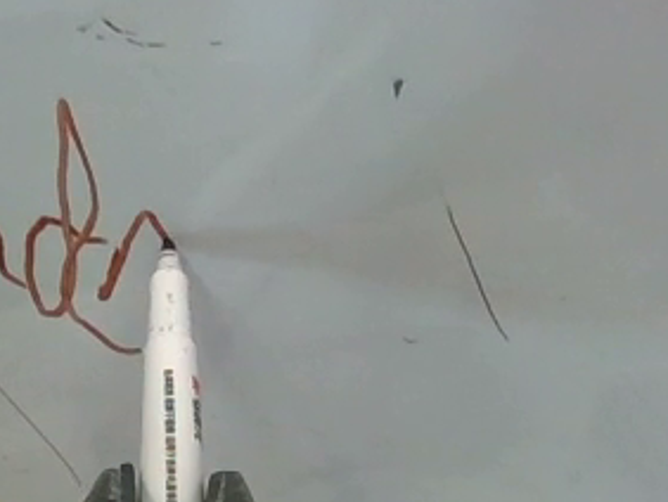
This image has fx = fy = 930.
depth of the surface at x=574, y=95: 6.1 in
depth of the white marker at x=169, y=389: 5.9 in
depth of the whiteboard at x=524, y=226: 6.8 in
depth of the surface at x=65, y=183: 7.6 in
depth of the surface at x=591, y=389: 7.7 in
depth of the surface at x=626, y=491: 8.3 in
the surface at x=567, y=20 camera distance: 5.8 in
camera depth of the surface at x=36, y=88: 7.0 in
